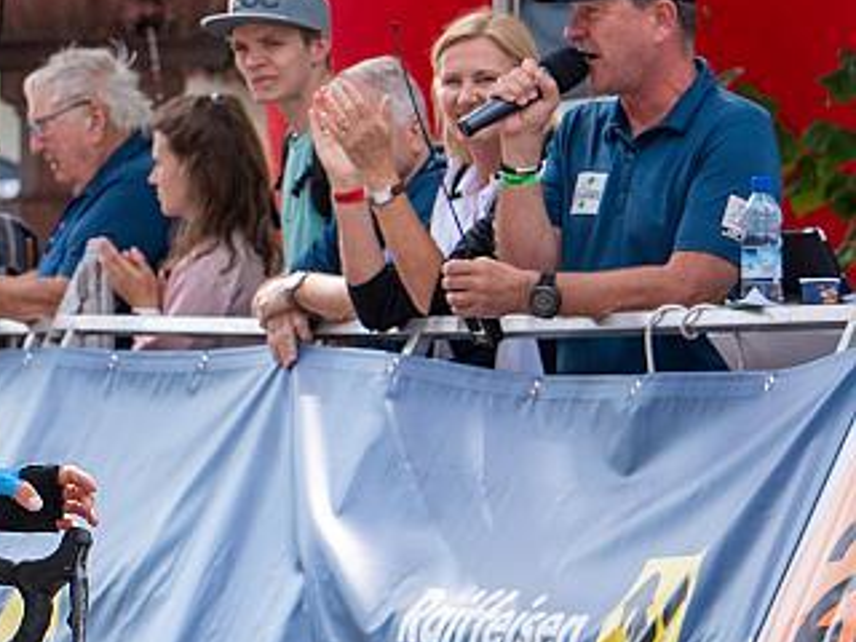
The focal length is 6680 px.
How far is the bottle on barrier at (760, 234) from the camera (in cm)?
1407.8
